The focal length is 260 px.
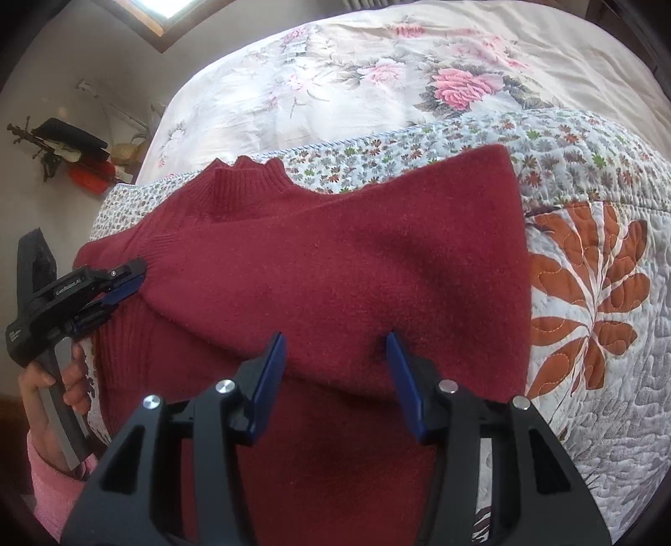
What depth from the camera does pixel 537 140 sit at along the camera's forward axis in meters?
0.139

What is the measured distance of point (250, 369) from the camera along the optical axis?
89 millimetres

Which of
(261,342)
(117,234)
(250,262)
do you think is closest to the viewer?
(261,342)

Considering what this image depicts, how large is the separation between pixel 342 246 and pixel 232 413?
125mm

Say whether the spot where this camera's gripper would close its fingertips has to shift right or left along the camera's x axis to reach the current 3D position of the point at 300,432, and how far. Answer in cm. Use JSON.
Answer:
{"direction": "left", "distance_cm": 2.0}

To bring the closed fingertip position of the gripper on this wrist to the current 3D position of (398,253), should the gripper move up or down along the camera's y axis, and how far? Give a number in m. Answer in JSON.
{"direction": "up", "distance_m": 0.050}

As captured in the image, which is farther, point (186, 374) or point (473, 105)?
point (473, 105)

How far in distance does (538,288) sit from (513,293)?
1.34 inches

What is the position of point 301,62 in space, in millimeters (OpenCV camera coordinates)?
(-101, -610, 539)

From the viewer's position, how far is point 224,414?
63 millimetres

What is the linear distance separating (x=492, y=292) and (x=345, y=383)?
0.079m

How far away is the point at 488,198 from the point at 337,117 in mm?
422

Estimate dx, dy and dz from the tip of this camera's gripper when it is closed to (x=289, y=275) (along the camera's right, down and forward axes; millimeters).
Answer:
(-31, -37, 35)

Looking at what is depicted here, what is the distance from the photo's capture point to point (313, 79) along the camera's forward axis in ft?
1.644

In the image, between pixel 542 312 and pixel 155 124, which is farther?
pixel 155 124

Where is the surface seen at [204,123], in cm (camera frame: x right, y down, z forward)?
(-44.2, -51.3, 66.7)

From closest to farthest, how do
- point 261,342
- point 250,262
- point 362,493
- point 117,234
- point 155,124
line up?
point 362,493
point 261,342
point 250,262
point 117,234
point 155,124

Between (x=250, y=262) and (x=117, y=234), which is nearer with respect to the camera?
(x=250, y=262)

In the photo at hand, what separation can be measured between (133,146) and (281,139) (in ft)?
7.607

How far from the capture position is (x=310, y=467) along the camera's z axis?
0.108 m

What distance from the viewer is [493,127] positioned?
6.94 inches

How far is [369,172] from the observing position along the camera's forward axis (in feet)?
0.855

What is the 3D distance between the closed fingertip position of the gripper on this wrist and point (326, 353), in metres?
0.009

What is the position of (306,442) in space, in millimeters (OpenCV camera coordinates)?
(-16, 86, 113)

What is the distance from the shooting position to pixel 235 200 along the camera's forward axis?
0.259 meters

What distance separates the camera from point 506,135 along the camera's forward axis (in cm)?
16.2

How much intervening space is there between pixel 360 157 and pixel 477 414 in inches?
11.24
